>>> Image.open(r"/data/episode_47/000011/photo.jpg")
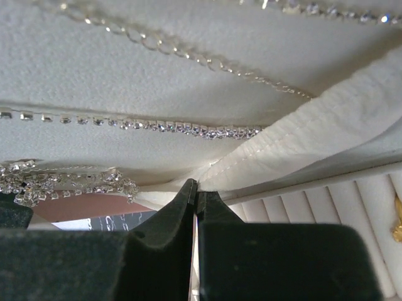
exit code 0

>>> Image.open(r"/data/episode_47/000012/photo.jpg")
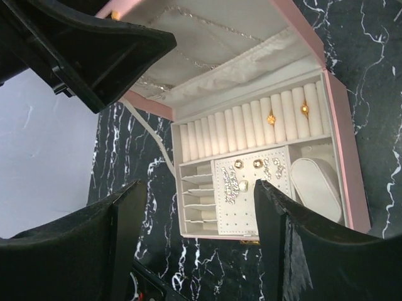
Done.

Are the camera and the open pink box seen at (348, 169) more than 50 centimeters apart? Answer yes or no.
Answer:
No
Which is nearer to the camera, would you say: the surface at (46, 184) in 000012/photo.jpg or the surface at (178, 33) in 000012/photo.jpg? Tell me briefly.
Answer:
The surface at (178, 33) in 000012/photo.jpg, it seems.
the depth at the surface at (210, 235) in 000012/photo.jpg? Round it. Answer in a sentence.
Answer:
The depth is 35 centimeters.
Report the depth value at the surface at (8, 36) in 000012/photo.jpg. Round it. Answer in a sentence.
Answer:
I'd estimate 17 centimeters.
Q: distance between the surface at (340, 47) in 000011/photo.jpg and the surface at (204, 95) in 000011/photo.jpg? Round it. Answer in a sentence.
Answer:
It comes to 4 centimeters.
